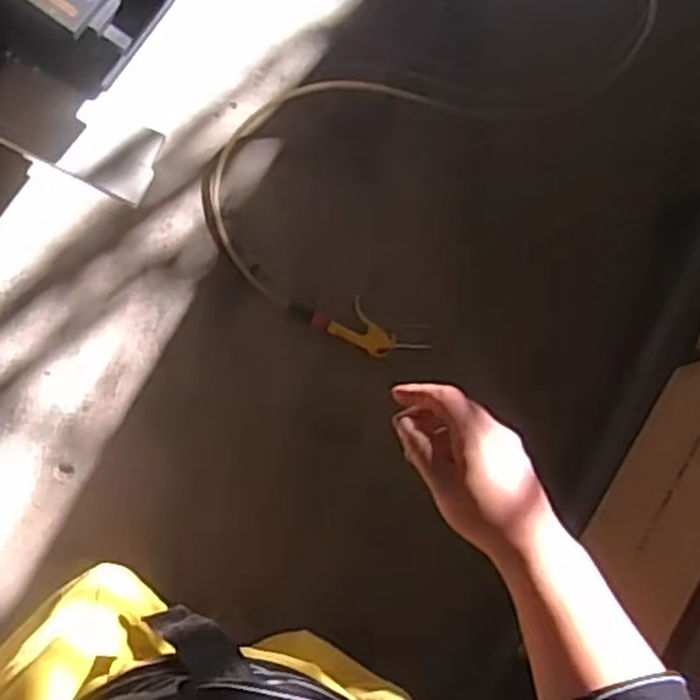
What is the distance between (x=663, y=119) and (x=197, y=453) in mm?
1007

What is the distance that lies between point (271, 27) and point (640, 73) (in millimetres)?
656

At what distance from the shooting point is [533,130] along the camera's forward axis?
5.292 feet

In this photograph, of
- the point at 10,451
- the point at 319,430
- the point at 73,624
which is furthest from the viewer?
the point at 319,430

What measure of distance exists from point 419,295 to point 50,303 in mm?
662

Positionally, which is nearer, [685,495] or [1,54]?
[685,495]

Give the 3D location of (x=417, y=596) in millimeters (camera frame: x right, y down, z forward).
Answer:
(116, 437, 1424)

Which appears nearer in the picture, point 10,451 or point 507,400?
point 10,451

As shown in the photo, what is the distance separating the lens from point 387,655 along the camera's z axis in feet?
4.65

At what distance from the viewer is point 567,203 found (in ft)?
5.25

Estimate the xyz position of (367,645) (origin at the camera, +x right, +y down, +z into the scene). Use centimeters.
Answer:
(2.9, 53.0, 142.8)

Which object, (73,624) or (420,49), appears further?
(420,49)

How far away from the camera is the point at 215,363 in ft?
4.79

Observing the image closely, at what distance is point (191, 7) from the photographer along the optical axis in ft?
4.85

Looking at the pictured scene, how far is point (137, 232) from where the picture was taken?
1426 millimetres

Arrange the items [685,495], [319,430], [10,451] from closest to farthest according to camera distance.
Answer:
[685,495] → [10,451] → [319,430]

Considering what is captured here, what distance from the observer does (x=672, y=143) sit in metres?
1.48

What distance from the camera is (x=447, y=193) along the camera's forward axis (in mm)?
1582

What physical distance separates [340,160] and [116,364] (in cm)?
55.7

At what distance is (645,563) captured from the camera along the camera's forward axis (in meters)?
0.98

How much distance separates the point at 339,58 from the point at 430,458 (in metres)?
1.16

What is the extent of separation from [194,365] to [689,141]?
36.11 inches

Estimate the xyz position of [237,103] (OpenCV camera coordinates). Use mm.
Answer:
(-208, -444, 1503)
